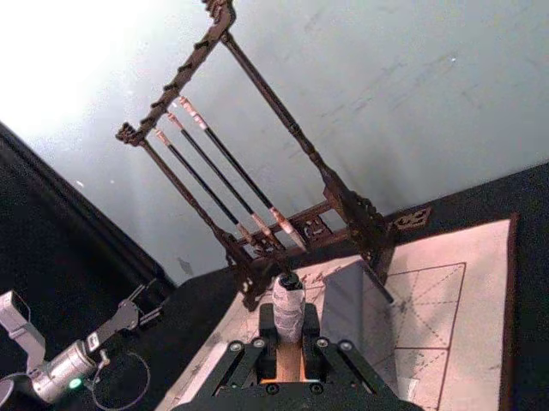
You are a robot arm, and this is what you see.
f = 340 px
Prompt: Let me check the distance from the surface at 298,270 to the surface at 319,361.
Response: 0.442 m

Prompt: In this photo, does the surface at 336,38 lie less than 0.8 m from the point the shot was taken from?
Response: Yes

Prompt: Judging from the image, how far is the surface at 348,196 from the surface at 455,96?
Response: 0.166 m

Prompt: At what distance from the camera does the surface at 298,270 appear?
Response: 0.576 m

